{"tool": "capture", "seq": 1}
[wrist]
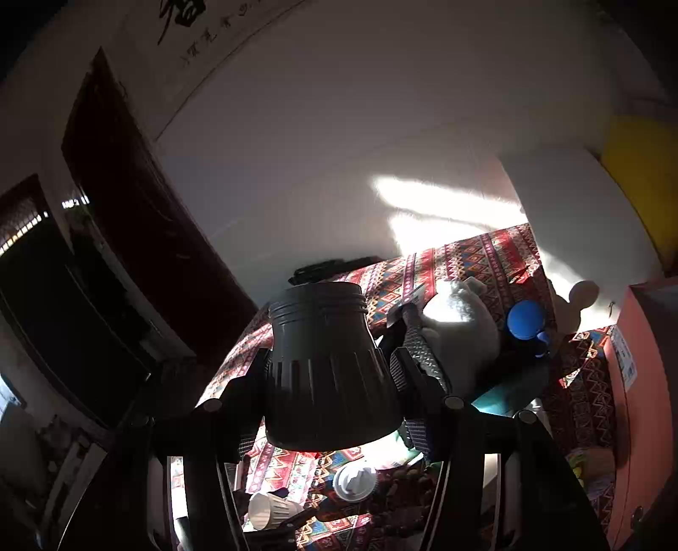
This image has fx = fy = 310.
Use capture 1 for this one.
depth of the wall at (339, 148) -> around 63 cm
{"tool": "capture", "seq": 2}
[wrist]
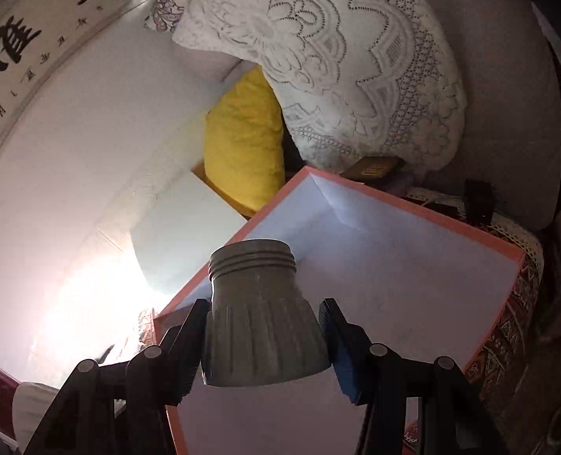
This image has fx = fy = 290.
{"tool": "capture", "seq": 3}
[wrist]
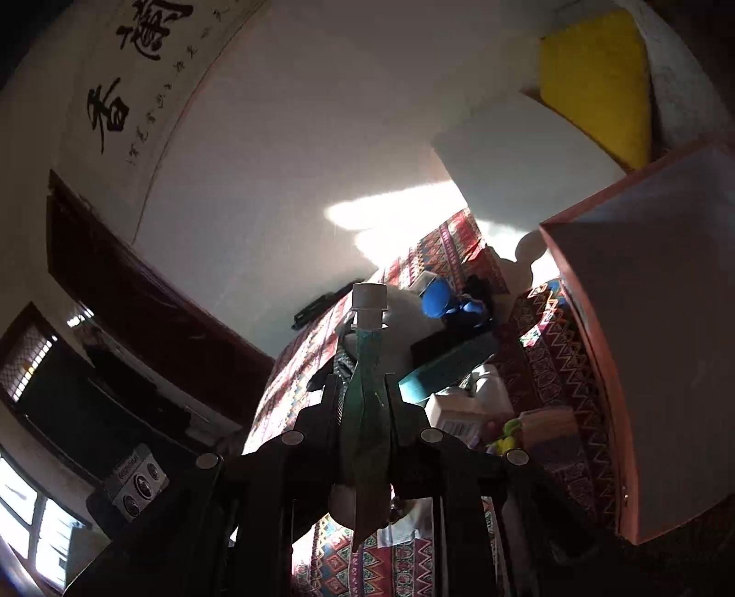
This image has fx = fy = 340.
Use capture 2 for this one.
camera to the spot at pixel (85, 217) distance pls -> around 61 cm
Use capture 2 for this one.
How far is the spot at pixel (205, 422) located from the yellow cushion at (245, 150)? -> around 51 cm
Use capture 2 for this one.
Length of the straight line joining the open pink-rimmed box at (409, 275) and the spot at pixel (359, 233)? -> around 11 cm
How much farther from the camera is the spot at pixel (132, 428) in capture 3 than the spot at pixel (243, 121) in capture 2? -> 107 cm
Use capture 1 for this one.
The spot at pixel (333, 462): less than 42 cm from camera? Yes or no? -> yes
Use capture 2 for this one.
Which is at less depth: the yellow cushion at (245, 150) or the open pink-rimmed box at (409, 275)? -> the open pink-rimmed box
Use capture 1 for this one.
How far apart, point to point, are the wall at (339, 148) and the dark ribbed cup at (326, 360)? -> around 68 cm
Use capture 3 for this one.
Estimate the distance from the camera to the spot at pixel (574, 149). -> around 33 cm
